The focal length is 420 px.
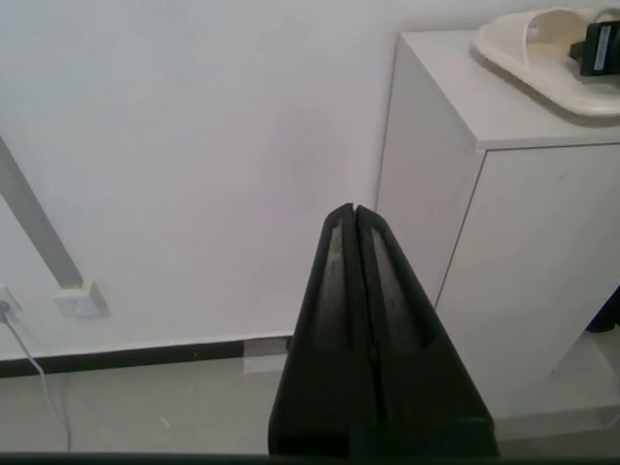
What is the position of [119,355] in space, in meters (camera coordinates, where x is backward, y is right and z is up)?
(-1.109, -0.499, -0.324)

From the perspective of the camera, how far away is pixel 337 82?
64.0 centimetres

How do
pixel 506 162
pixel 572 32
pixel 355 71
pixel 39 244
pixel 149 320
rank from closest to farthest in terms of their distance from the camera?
pixel 506 162, pixel 572 32, pixel 355 71, pixel 39 244, pixel 149 320

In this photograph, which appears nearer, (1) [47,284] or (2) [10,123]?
(2) [10,123]

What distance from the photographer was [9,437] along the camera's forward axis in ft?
3.35

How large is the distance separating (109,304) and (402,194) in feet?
2.37

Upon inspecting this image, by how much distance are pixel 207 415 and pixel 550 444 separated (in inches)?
33.64

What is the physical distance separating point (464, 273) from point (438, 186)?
0.12 metres

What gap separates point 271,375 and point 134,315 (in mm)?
382

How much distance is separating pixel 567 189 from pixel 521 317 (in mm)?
270

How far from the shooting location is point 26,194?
2.403 feet

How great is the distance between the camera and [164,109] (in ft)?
2.13

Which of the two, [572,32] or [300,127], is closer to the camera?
[572,32]

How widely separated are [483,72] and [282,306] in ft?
2.35

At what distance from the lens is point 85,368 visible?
1129mm

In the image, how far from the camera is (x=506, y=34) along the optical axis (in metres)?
0.47

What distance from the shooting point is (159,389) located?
43.24 inches

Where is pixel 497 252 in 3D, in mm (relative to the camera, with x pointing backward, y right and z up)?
(-506, 231, -24)

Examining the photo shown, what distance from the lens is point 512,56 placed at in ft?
1.53

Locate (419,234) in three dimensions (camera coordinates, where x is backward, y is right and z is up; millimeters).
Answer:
(-579, 152, -2)

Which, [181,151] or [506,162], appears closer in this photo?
[506,162]

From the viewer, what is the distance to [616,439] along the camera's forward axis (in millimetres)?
1017

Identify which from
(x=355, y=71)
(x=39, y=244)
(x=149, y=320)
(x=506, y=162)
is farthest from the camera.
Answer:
(x=149, y=320)
